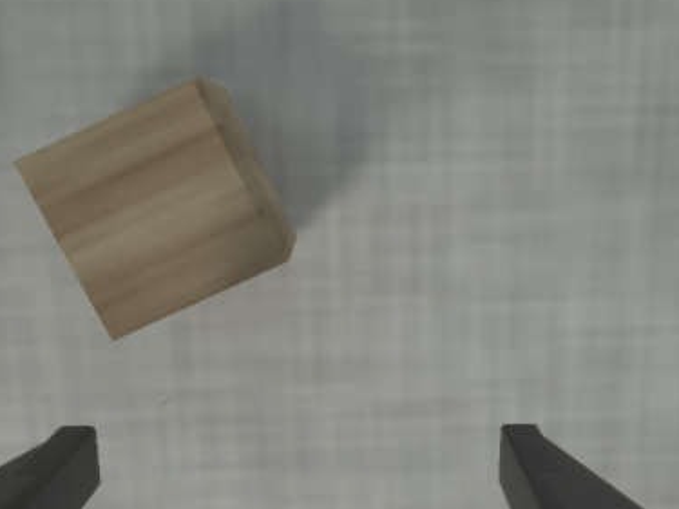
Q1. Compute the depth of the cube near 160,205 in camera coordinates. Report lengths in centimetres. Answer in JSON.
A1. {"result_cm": 15.6}

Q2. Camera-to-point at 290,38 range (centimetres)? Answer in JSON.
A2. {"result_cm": 19.3}

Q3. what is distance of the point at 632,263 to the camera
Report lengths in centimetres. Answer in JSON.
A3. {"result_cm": 20.3}

